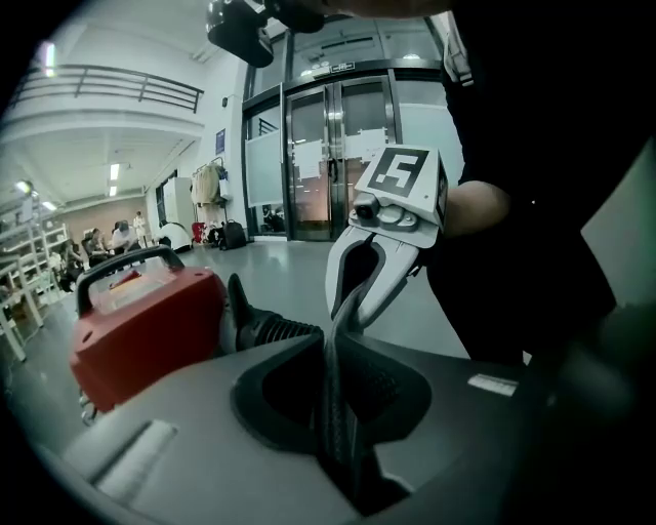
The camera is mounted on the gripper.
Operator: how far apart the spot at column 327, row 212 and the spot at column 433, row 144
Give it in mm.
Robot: Approx. 1477 mm.
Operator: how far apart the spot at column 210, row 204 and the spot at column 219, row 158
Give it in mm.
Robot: Approx. 695 mm.
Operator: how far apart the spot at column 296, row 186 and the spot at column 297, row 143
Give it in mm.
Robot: Approx. 581 mm.
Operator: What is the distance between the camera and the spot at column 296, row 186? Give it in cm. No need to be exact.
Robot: Approx. 193 cm.
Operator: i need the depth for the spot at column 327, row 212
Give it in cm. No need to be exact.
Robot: Approx. 191 cm.
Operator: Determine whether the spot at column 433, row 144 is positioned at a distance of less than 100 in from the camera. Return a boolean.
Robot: True
